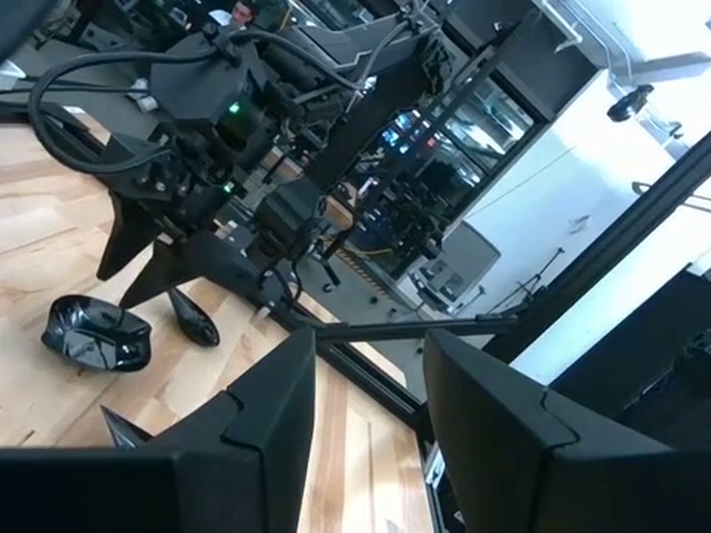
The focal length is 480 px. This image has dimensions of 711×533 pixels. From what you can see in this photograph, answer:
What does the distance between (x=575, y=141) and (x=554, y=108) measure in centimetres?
29.5

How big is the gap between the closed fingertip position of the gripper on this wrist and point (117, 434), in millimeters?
307

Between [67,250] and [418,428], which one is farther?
[418,428]

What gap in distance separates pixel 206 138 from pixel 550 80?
3.93 m

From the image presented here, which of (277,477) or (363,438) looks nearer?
(277,477)

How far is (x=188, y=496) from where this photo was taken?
36mm

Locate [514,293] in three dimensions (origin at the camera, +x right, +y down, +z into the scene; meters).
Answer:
(1.245, 0.217, 3.842)

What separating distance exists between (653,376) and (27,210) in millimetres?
2507

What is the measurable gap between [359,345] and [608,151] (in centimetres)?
357.8

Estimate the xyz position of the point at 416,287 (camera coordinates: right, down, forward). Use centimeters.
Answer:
(46.0, 16.5, 368.7)

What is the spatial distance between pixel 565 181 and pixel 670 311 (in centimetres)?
158.0

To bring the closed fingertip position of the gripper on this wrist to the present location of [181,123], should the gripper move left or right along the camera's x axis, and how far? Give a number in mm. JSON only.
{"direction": "left", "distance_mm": 134}

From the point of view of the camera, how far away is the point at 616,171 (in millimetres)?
3703

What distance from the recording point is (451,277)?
11.978 feet

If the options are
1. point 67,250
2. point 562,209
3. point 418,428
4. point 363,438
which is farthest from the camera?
point 562,209

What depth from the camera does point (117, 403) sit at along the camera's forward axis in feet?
1.25

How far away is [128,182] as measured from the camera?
0.35 metres

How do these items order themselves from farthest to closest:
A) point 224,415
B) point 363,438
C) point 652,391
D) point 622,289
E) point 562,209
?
point 562,209, point 622,289, point 652,391, point 363,438, point 224,415

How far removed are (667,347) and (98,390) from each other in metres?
2.54

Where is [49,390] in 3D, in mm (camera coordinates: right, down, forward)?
(-230, 93, 345)

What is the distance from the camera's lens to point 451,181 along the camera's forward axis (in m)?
3.74

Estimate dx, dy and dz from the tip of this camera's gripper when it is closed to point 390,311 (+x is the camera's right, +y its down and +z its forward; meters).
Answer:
(0.248, 0.317, 3.487)

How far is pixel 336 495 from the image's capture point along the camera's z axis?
495mm

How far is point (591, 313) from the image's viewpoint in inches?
136.51

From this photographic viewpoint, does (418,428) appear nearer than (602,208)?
Yes

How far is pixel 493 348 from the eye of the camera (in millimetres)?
711

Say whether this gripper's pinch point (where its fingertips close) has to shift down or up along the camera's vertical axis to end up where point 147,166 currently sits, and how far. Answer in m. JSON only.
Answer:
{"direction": "up", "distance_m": 0.096}
